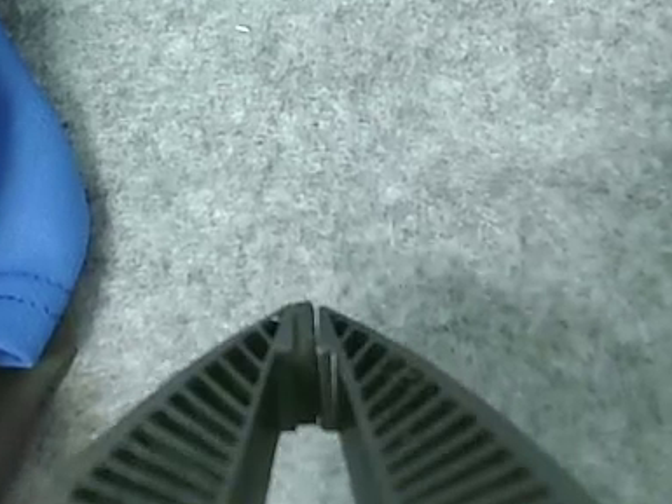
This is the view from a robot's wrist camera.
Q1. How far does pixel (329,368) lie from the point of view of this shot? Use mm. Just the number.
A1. 116

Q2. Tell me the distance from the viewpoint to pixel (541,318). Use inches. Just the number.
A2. 6.3

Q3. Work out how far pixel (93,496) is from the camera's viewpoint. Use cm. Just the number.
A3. 8.6

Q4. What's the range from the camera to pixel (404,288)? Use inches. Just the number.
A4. 6.5

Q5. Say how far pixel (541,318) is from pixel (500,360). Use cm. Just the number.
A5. 1.2

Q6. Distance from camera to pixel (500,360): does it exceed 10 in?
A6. Nope.

